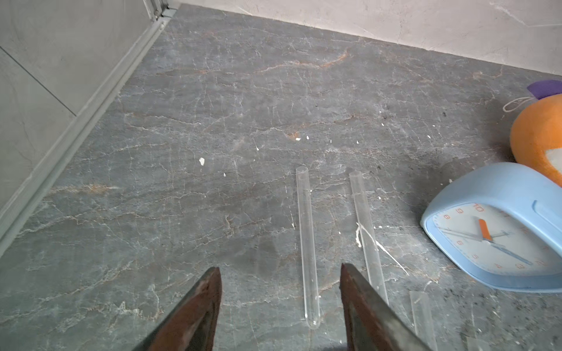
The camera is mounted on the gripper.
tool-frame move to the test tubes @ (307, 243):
Right by 3cm / down by 8cm / forward by 9cm.
